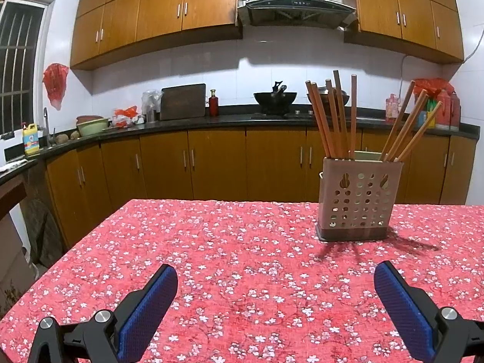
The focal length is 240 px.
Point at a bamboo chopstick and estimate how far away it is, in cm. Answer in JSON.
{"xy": [397, 147], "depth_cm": 32.8}
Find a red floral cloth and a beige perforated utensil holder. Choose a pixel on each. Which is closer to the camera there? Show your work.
Red floral cloth: pixel (275, 329), depth ≈ 22.8 cm
Beige perforated utensil holder: pixel (358, 190), depth ≈ 36.3 cm
Depths: 22.8 < 36.3
Closer to the camera: red floral cloth
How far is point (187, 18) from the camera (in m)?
1.301
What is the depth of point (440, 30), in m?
1.313
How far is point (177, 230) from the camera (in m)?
0.424
